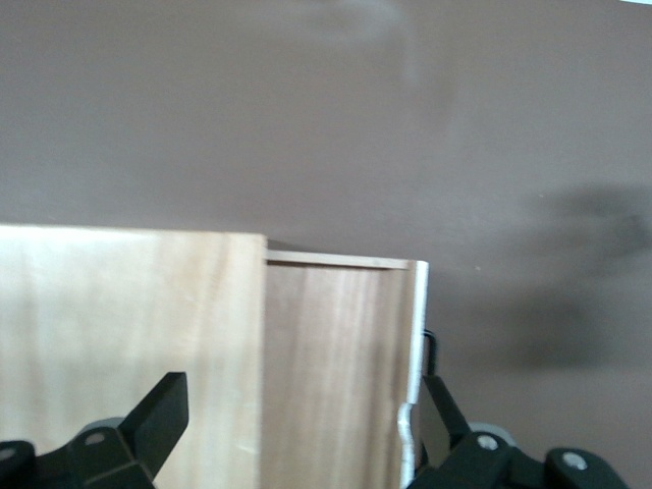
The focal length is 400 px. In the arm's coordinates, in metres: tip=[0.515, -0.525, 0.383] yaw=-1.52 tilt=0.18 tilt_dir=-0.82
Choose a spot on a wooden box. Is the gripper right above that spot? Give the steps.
Wooden box: pixel (122, 347)
Spot straight below the gripper: (285, 311)
Offset right in the picture: about -0.138 m
Offset up in the picture: about -0.012 m
Picture right, in the arm's axes = (cos(yaw), sin(yaw)) = (cos(-1.52), sin(-1.52)) = (0.051, -0.999)
Picture up, in the arm's axes = (-sin(yaw), cos(yaw)) = (0.999, 0.051)
Move = offset right * picture right + offset up * picture up = -0.138 * (0.051, -0.999) + (-0.012) * (0.999, 0.051) = (-0.019, 0.137) m
Goal = tip + move = (0.515, -0.525) + (-0.019, 0.137) = (0.496, -0.388) m
Distance to move = sqrt((-0.019)^2 + 0.137^2) = 0.138 m
Lined up (within 0.02 m)? 0.138 >= 0.02, so no
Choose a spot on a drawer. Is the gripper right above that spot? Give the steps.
Drawer: pixel (336, 378)
Spot straight below the gripper: (285, 311)
Offset right in the picture: about 0.056 m
Offset up in the picture: about -0.078 m
Picture right, in the arm's axes = (cos(yaw), sin(yaw)) = (cos(-1.52), sin(-1.52)) = (0.051, -0.999)
Picture up, in the arm's axes = (-sin(yaw), cos(yaw)) = (0.999, 0.051)
Move = offset right * picture right + offset up * picture up = 0.056 * (0.051, -0.999) + (-0.078) * (0.999, 0.051) = (-0.075, -0.060) m
Goal = tip + move = (0.515, -0.525) + (-0.075, -0.060) = (0.440, -0.585) m
Distance to move = sqrt((-0.075)^2 + (-0.060)^2) = 0.096 m
Lined up (within 0.02 m)? 0.096 >= 0.02, so no
